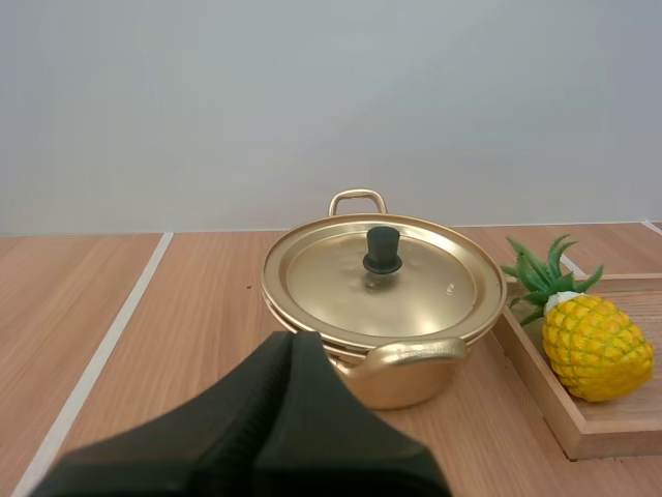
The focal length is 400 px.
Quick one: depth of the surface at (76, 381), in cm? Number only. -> 28.5
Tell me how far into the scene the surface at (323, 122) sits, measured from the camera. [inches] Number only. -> 16.9
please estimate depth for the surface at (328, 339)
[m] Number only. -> 0.224
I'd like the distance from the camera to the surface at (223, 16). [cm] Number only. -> 36.8
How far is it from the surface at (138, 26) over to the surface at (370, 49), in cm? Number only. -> 21.8
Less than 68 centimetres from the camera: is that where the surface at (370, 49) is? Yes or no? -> Yes
